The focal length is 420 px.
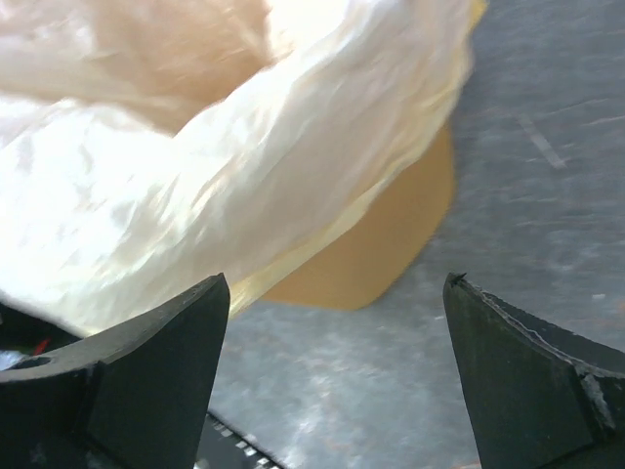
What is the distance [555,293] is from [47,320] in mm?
602

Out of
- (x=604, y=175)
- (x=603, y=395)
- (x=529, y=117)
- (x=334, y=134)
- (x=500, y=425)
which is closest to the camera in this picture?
(x=603, y=395)

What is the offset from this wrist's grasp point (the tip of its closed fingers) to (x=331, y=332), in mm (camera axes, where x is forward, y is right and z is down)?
(276, 12, 82)

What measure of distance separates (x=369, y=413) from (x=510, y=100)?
337 mm

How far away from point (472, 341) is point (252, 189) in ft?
0.280

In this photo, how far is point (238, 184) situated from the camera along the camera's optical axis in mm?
143

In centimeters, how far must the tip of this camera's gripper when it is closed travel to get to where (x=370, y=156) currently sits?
5.5

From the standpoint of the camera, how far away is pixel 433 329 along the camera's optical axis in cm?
38.5

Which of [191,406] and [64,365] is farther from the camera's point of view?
[191,406]

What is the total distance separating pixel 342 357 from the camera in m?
0.414

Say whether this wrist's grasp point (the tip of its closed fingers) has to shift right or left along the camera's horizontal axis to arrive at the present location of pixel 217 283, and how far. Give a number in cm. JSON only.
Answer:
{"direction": "left", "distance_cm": 3.9}

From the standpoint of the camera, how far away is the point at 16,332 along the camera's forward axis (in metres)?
0.543

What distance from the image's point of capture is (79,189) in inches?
6.46

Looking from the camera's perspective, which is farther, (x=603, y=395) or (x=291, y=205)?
(x=291, y=205)

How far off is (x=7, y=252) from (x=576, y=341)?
0.639 feet

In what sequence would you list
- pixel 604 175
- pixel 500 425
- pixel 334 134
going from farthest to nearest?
pixel 604 175 → pixel 334 134 → pixel 500 425

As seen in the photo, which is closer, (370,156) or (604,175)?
(370,156)

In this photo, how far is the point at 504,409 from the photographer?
9.3cm

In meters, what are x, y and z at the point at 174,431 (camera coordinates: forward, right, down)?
(0.102, -0.033, 0.047)

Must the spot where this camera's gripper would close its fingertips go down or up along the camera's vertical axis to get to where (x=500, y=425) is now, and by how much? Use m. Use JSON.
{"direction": "down", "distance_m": 0.027}

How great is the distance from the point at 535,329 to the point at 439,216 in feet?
1.061

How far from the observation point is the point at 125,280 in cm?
15.2

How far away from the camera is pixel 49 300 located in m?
0.162

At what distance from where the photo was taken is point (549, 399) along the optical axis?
0.238 ft

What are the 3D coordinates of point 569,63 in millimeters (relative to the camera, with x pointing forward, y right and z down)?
(399, 254, -170)

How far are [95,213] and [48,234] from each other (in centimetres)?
2.3

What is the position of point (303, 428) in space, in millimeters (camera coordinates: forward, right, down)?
(410, -8, 188)
